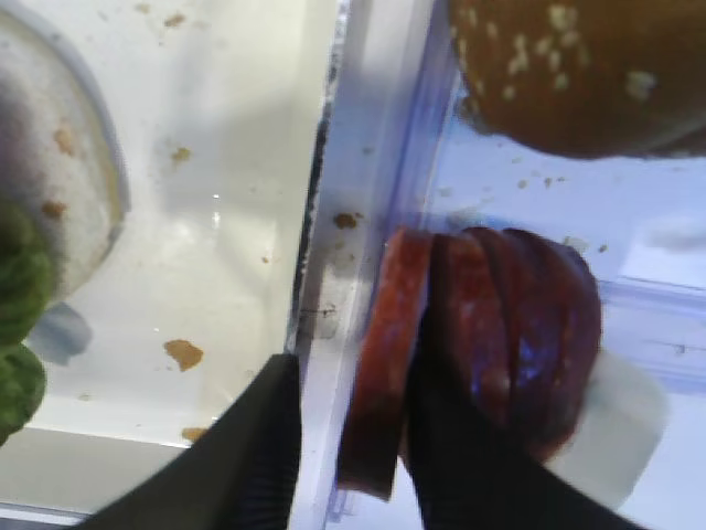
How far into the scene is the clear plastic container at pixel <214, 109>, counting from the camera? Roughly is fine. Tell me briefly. Approximately 0.14 metres.
